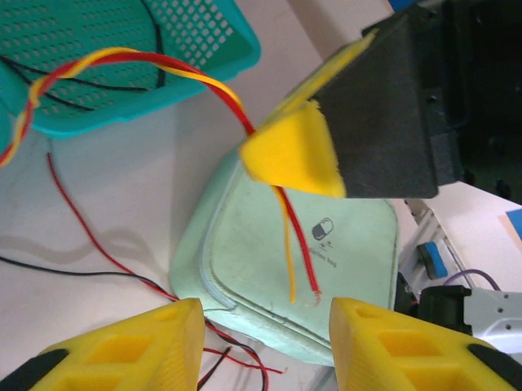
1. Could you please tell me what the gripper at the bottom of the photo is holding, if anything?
The two yellow fingers at the bottom don't appear to be holding anything.
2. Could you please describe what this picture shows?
A wrist or gripper camera looks down at a pale surface with a pale green zippered pouch, a teal perforated basket and several loose wires, with yellow and black gripper parts around the edges.
3. How far in front of the end effector tip, along its axis, is the pale green pouch at (245,268)?
The pale green pouch at (245,268) lies ahead of the gripper tips, along the gripper axis, by 166 millimetres.
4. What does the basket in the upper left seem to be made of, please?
It seems to be made of plastic.
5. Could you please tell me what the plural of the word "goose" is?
The plural of "goose" is "geese".
